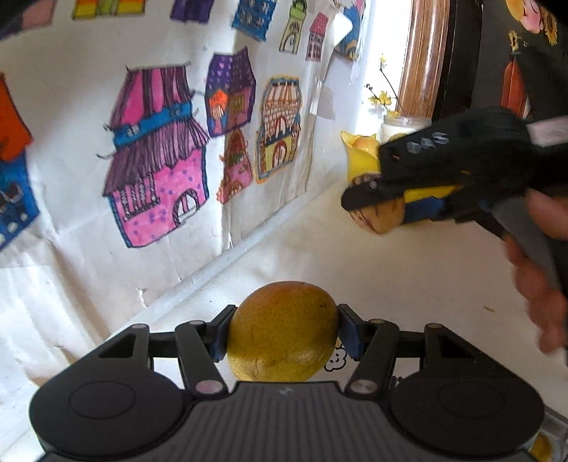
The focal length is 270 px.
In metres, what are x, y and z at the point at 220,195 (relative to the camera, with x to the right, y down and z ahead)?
(-0.051, -0.039, 0.199)

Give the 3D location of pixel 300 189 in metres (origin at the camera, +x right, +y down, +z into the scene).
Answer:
(0.019, -0.077, 0.352)

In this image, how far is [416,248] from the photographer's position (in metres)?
0.337

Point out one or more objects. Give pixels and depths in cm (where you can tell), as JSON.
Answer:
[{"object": "yellow-orange mango", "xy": [282, 330], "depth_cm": 10.3}, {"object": "tan curtain", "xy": [424, 57], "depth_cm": 34.9}, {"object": "small cartoon sticker", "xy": [336, 359]}, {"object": "white sheet", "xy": [88, 267], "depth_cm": 12.0}]

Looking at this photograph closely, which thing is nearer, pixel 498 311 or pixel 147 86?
pixel 147 86

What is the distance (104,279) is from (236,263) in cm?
14.6

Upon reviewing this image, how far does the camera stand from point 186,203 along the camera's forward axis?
6.94 inches

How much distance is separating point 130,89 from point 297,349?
152 millimetres

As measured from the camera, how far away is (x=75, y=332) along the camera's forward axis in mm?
108

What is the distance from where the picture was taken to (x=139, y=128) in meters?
0.120

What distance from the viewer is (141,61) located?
0.097m

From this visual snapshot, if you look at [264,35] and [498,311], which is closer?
[264,35]

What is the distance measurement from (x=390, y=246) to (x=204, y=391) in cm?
32.1

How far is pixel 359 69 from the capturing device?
0.367 metres

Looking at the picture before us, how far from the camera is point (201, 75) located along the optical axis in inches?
5.35

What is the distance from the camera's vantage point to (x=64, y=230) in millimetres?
103

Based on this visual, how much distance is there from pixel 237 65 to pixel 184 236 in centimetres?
13.4

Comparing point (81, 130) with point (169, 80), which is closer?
point (81, 130)
